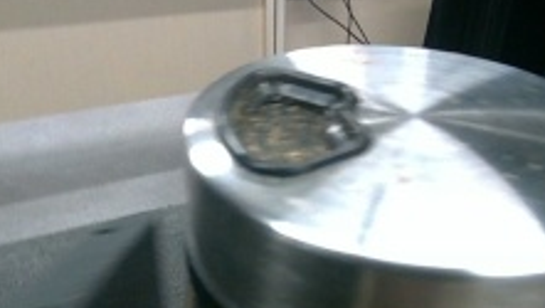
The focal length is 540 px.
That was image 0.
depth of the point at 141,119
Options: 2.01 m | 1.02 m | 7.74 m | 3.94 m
2.01 m
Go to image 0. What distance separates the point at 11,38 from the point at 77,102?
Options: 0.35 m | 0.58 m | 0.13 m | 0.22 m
0.22 m
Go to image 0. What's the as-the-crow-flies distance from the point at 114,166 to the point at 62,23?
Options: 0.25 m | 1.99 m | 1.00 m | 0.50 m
0.50 m
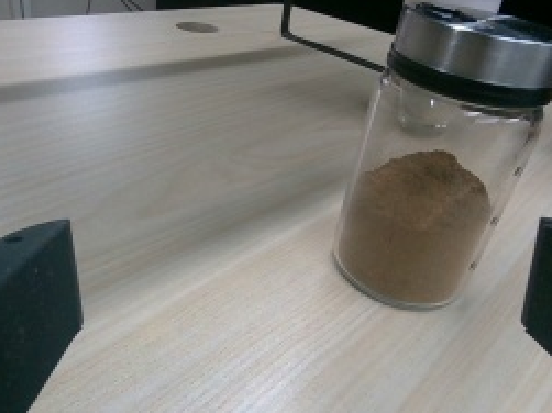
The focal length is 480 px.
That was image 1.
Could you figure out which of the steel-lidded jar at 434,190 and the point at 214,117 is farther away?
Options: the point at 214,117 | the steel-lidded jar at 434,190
the point at 214,117
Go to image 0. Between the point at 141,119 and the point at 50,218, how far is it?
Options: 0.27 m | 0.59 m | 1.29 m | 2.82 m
0.59 m
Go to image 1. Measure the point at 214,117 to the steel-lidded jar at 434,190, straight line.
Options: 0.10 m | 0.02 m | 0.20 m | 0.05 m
0.20 m
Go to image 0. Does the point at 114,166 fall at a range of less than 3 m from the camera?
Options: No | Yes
Yes
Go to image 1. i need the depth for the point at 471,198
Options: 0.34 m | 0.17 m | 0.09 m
0.17 m
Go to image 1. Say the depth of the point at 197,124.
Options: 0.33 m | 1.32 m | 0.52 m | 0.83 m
0.33 m
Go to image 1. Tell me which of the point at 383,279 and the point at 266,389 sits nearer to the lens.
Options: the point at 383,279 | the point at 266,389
the point at 266,389
